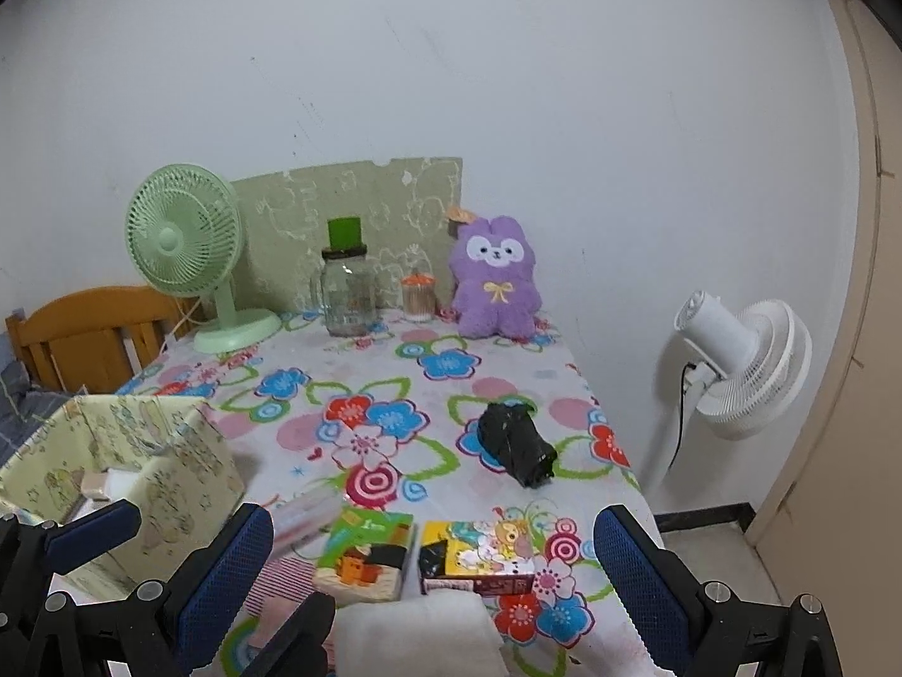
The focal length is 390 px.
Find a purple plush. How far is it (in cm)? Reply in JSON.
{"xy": [492, 259], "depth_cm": 57.3}
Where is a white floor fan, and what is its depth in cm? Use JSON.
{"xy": [752, 370], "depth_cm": 50.1}
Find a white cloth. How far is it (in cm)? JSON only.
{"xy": [419, 658], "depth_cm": 17.1}
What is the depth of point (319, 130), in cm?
55.9
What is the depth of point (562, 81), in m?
0.49
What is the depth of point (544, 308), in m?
0.72
